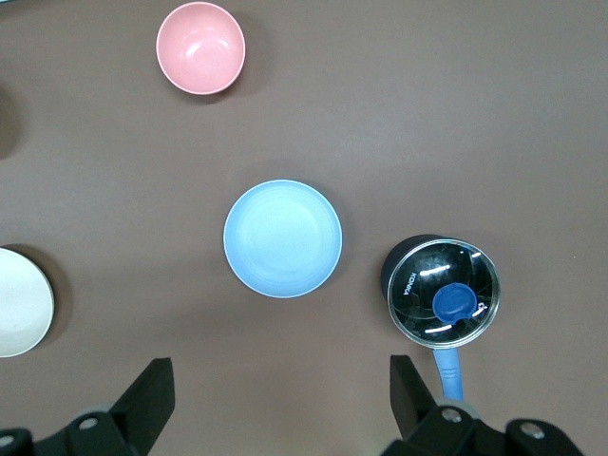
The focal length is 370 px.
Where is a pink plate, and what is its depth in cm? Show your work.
Pixel: (199, 40)
Edges: (157, 48), (244, 48)
Apparent size = 244 - 157 = 87 px
Real size ~ 13.5 cm
Depth = focal length * real size / apparent size = 370 * 13.5 / 87 = 57.4 cm
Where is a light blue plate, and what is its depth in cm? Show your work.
Pixel: (281, 230)
Edges: (223, 238), (341, 238)
Apparent size = 341 - 223 = 118 px
Real size ~ 19.9 cm
Depth = focal length * real size / apparent size = 370 * 19.9 / 118 = 62.4 cm
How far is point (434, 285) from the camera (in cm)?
54.8
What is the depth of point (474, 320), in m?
0.56
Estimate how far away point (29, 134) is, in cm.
63.0
